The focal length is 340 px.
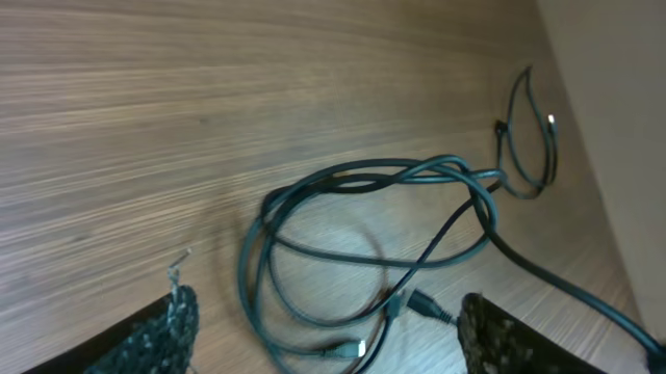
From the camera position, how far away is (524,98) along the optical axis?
56.8 cm

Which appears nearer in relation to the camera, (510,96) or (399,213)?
(399,213)

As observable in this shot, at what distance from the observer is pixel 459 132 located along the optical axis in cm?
44.5

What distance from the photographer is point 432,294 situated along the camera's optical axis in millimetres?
363

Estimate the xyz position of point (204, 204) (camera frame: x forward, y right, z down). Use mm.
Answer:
(252, -97, 12)

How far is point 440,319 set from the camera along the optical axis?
35.8 centimetres

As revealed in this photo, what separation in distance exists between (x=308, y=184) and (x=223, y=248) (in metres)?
0.09

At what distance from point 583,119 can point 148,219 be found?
777 millimetres

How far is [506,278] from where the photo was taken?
44.2 cm

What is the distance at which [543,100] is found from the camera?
604 millimetres

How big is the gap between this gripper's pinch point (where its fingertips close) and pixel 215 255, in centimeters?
17.8

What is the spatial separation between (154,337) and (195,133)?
8.27 inches

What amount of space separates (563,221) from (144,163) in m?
0.61

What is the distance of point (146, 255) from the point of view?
225 mm

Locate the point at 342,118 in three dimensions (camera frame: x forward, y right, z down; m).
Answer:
(0.340, 0.009, -0.070)

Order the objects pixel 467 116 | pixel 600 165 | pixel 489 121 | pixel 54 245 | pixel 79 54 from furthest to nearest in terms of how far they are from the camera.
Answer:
pixel 600 165, pixel 489 121, pixel 467 116, pixel 79 54, pixel 54 245

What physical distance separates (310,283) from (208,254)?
0.09 m

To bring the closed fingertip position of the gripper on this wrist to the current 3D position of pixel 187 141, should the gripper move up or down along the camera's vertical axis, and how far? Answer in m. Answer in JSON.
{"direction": "up", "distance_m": 0.069}

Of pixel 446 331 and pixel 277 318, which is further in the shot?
pixel 446 331

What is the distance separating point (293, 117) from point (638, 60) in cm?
65.1

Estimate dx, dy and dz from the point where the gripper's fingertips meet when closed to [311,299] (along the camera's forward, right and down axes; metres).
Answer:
(0.189, -0.018, 0.061)

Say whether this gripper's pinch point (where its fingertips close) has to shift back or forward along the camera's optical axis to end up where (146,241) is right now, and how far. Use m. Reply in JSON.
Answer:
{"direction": "forward", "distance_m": 0.131}

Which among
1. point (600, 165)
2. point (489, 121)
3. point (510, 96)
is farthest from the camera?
point (600, 165)

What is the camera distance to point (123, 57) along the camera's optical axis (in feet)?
0.79

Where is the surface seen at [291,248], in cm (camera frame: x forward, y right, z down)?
(28.3, -3.5, 5.1)

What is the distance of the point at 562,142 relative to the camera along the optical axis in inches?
24.22

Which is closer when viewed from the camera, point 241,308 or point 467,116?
point 241,308
